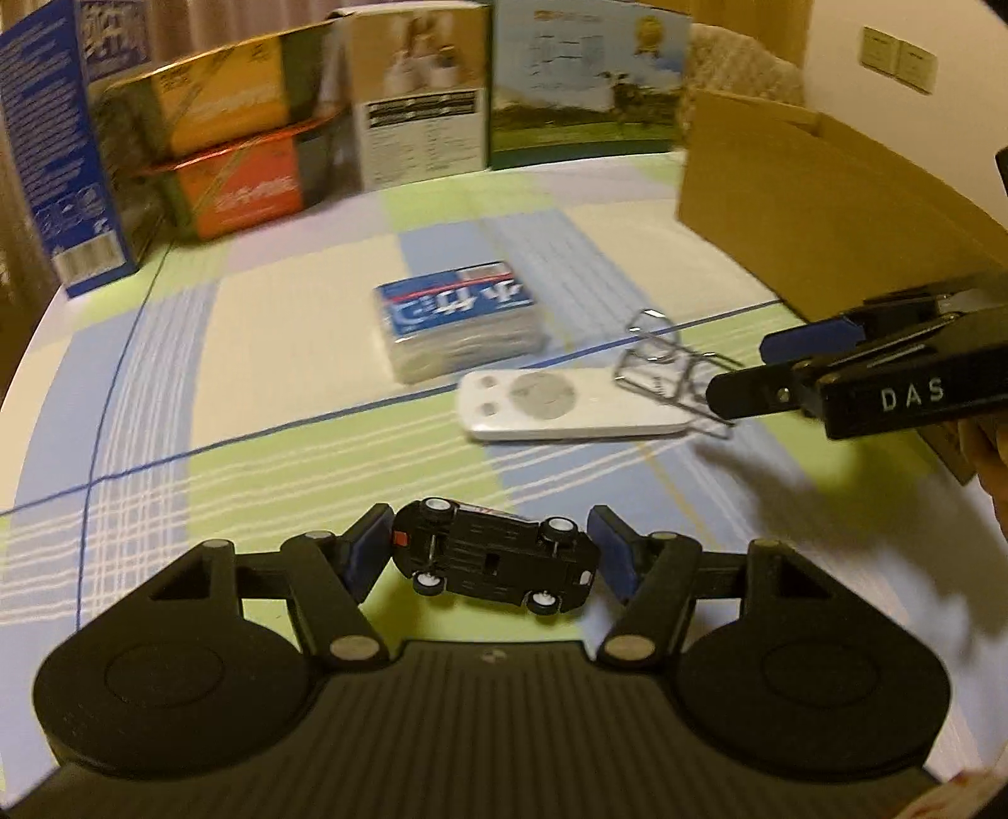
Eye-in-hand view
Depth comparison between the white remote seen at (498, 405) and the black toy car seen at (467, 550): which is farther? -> the white remote
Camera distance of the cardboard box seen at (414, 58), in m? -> 0.331 m
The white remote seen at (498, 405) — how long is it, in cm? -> 9.8 cm
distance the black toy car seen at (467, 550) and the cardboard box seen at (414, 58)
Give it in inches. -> 15.8 in
